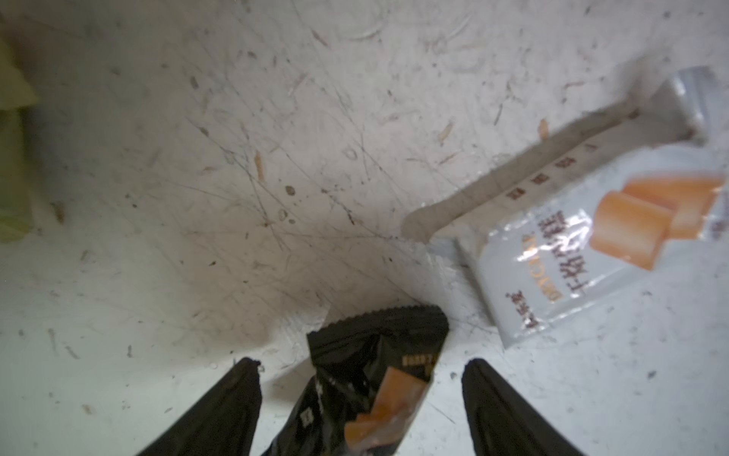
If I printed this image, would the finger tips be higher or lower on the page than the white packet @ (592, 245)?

lower

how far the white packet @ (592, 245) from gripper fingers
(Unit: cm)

8.6 cm

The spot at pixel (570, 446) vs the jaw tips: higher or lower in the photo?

lower

